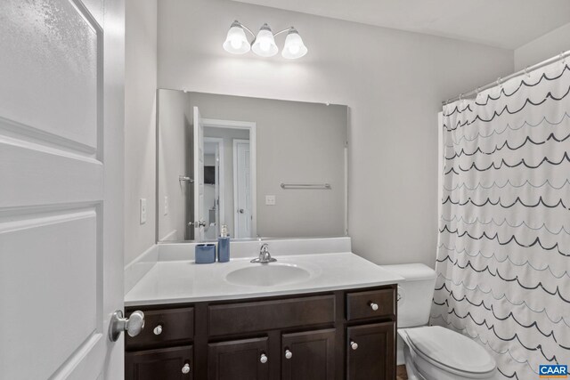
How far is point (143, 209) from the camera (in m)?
1.280
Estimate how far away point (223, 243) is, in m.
1.533
